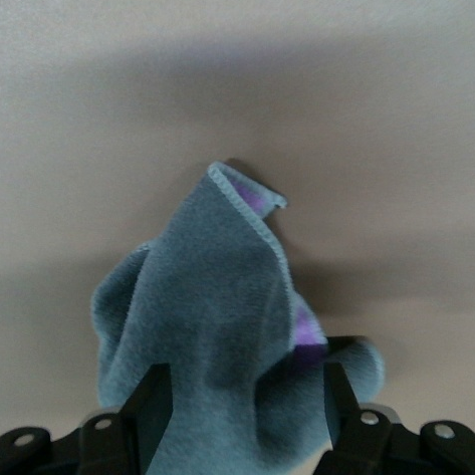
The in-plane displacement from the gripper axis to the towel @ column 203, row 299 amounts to 21 millimeters to the left and 29 millimeters up.
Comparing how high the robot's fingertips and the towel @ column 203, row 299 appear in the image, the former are lower.
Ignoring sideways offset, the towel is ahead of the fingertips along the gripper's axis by 17 millimeters.
